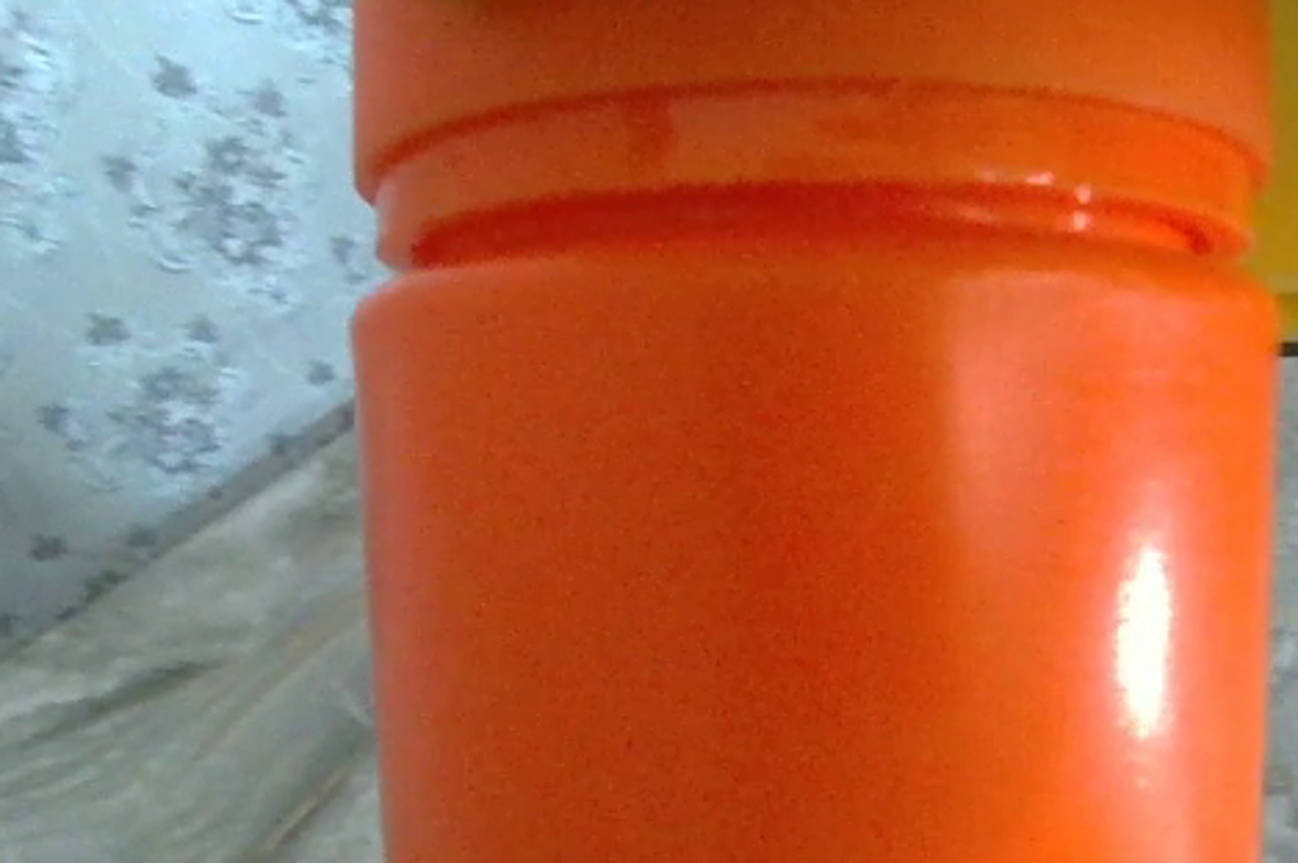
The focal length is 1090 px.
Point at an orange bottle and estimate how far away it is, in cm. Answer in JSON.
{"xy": [817, 358], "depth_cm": 4.7}
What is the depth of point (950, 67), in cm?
4.7
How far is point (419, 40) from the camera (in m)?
0.052
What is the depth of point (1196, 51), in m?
0.051
